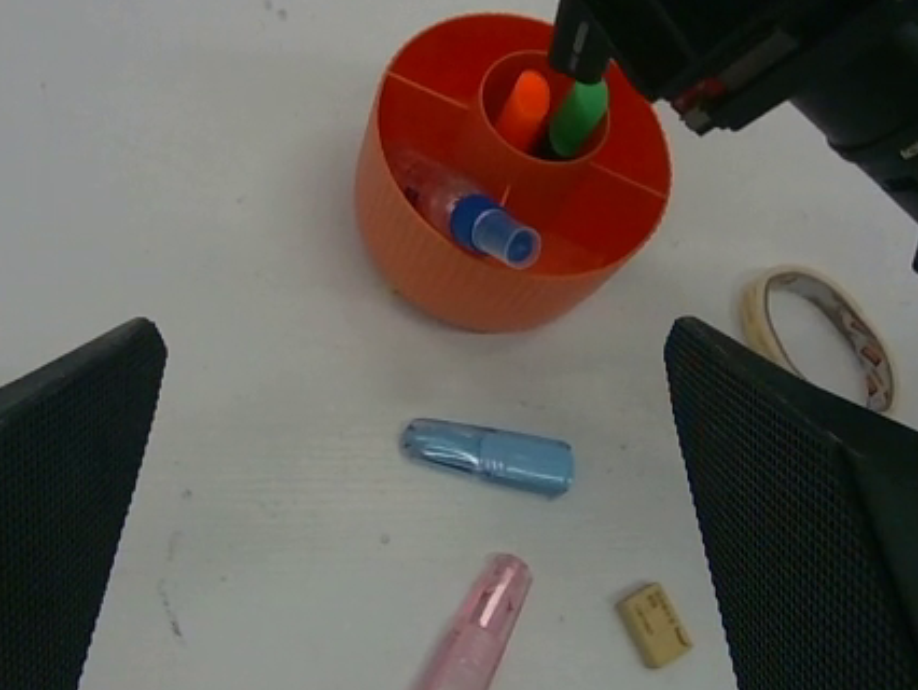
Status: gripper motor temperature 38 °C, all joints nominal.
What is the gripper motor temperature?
The gripper motor temperature is 38 °C.
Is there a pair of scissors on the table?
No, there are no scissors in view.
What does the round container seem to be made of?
Plastic
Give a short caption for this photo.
Stationery on a white tabletop
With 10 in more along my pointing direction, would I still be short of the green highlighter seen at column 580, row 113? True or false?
False.
